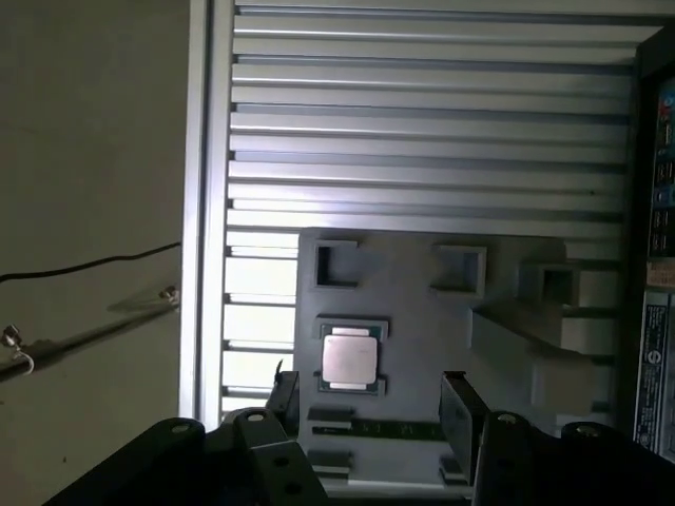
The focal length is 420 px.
Not the pixel distance, the real one: how far is the spot at (652, 53) from the spot at (56, 42)?
Options: 73.7 centimetres | 141.8 centimetres | 272.8 centimetres
141.8 centimetres

What is the true 3D distance from the spot at (563, 382) to the spot at (434, 422)?
Options: 9.4 centimetres | 16.3 centimetres | 28.5 centimetres
16.3 centimetres

From where the camera is, is the spot at (563, 382) the more distant one compared to the spot at (434, 422)?
Options: No | Yes
No

the depth at the spot at (56, 42)?
Options: 41.0 centimetres | 69.1 centimetres | 116.6 centimetres
116.6 centimetres

Tell me if the spot at (431, 96) is farther away than the spot at (120, 347).
Options: Yes | No
No

Depth estimate for the spot at (652, 53), please.
Options: 30.4 centimetres | 15.9 centimetres
30.4 centimetres

i need the depth for the spot at (505, 419)
Options: 11.1 centimetres | 7.2 centimetres
11.1 centimetres

